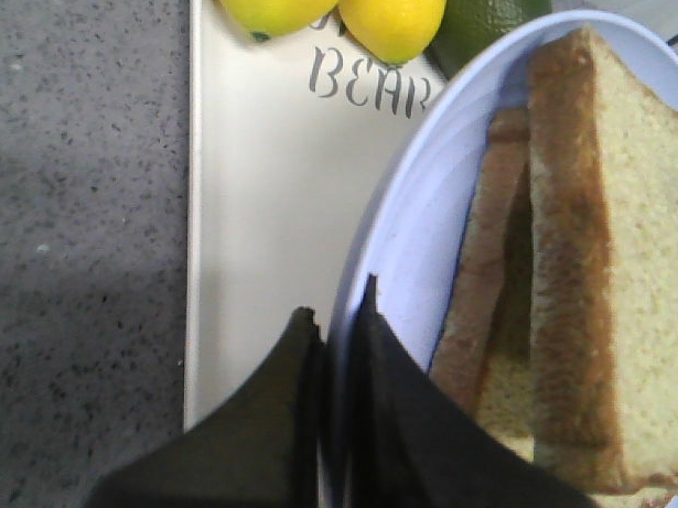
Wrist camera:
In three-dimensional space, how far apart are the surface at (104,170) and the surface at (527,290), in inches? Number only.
6.1
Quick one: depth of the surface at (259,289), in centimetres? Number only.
22.3
